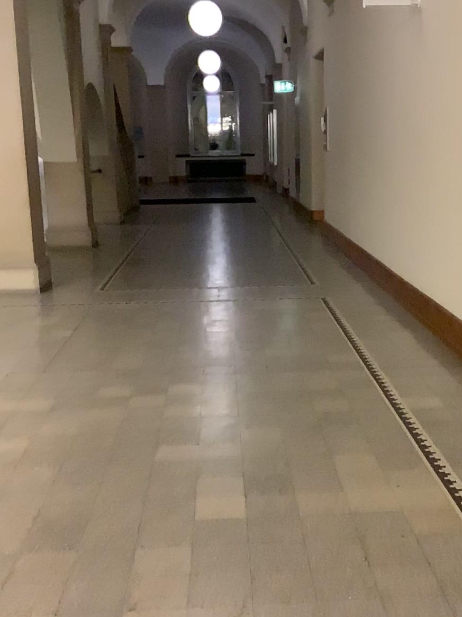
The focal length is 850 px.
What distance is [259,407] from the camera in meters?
4.47

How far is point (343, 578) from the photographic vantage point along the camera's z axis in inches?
108

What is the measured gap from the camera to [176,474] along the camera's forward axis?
11.9 ft

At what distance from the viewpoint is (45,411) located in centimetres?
447

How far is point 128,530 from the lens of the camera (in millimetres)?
3120

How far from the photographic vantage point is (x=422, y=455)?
374 cm

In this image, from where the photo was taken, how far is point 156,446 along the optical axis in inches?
155

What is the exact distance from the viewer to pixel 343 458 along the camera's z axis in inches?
147

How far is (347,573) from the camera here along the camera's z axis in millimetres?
2760
